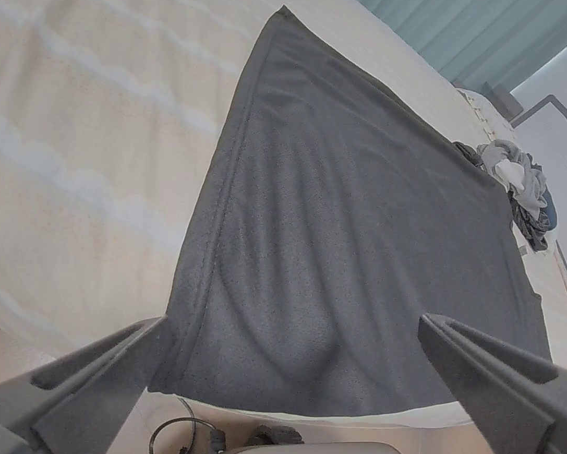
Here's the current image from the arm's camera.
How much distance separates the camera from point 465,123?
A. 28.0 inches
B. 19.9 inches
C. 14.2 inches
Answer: A.
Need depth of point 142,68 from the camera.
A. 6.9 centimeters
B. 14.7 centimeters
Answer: B.
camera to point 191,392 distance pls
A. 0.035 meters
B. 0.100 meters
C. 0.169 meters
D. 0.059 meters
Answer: B.
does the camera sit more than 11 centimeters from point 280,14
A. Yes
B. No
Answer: A.
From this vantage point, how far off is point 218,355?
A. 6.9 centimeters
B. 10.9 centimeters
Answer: B.
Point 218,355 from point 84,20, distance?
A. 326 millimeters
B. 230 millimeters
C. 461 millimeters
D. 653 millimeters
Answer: B.
